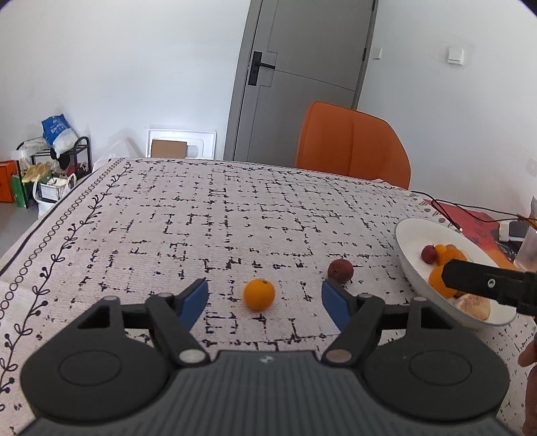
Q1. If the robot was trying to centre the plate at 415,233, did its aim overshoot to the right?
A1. no

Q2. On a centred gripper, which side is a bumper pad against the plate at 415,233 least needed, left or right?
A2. left

